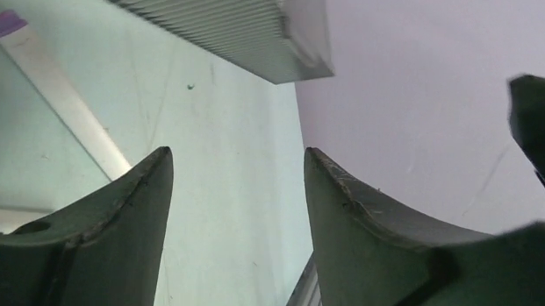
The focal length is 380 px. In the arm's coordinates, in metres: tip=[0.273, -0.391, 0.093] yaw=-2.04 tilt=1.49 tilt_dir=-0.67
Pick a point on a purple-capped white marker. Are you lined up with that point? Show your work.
Purple-capped white marker: pixel (17, 36)
Going straight down, the gripper lands at: (80, 179)
Gap right in the image ~ -0.056 m
Gap up in the image ~ 0.041 m
Image right, in the arm's axes = (cos(yaw), sin(yaw)) = (cos(-2.04), sin(-2.04)) = (-0.452, -0.892)
Image up, in the arm's axes = (-sin(yaw), cos(yaw)) = (0.892, -0.452)
Move = gap right * image right + gap up * image up = -0.056 * (-0.452, -0.892) + 0.041 * (0.892, -0.452) = (0.062, 0.031) m
Target = tip + move = (0.273, -0.391) + (0.062, 0.031) = (0.335, -0.360) m
Distance to move = sqrt(0.062**2 + 0.031**2) = 0.069 m
Lined up (within 0.02 m)? 0.069 >= 0.02, so no
